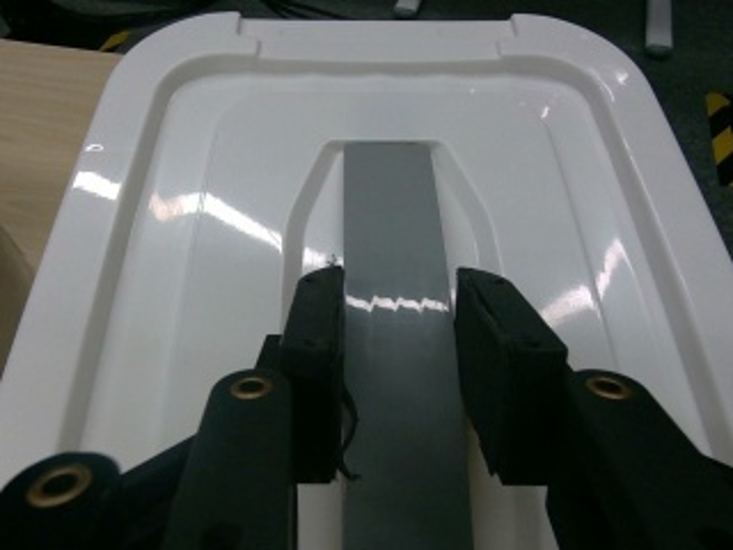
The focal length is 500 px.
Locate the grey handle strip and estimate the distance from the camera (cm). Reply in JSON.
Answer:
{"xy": [392, 216], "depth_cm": 12.0}

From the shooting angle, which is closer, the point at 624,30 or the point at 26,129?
the point at 26,129

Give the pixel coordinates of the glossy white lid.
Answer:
(216, 147)

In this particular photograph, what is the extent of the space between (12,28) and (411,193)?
1785mm

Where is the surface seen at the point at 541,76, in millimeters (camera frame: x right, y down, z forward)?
(63, -71, 180)

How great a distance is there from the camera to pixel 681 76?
1.410 m

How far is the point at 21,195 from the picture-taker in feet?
1.099

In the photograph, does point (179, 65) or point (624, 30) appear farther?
point (624, 30)

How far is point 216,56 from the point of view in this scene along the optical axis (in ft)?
0.555

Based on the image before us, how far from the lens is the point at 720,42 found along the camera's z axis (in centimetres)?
150.2

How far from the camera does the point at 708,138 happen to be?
126.8cm

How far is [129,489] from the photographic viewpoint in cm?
5.9

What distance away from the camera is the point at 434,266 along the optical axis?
109 mm

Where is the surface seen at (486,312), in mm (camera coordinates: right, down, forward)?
(20, 6, 86)

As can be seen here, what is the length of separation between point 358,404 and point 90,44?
177.8 centimetres

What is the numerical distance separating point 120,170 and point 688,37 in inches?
73.39

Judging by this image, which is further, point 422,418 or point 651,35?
point 651,35

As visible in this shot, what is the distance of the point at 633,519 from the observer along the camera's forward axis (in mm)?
50

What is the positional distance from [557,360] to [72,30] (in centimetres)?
179.7
